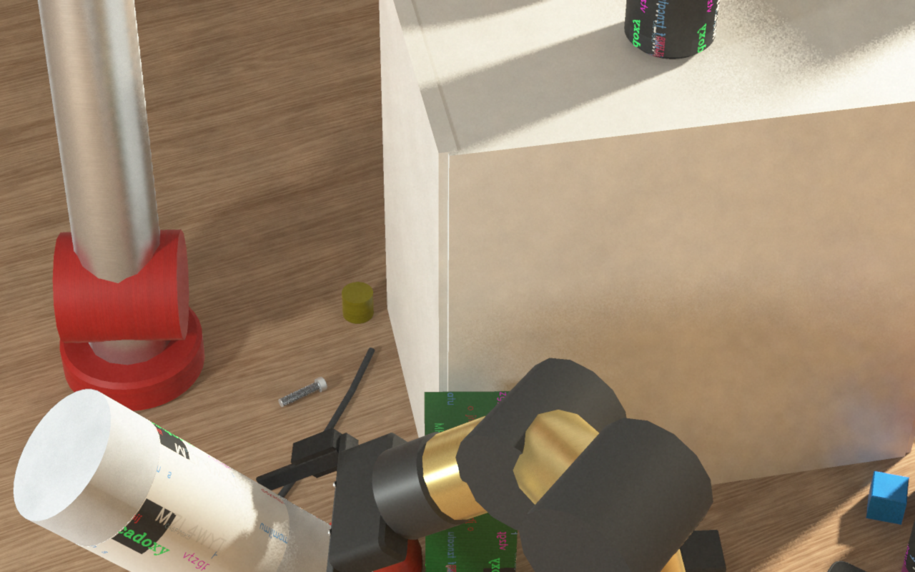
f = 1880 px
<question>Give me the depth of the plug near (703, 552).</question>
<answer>~4.9 ft</answer>
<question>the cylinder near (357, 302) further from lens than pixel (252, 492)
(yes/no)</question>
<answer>Yes</answer>
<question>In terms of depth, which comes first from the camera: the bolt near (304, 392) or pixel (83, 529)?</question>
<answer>Pixel (83, 529)</answer>
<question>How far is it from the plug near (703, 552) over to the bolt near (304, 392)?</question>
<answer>~1.2 ft</answer>
